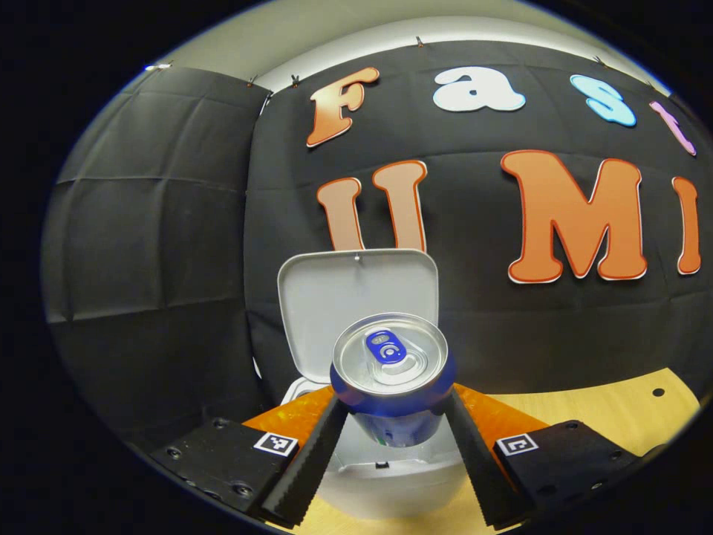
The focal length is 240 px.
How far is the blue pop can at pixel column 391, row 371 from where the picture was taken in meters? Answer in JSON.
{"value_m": 0.097}
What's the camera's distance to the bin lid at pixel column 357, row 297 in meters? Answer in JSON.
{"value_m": 0.309}
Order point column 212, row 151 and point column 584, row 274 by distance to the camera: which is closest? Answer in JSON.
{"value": "point column 584, row 274"}
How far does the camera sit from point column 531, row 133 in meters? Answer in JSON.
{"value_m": 0.354}
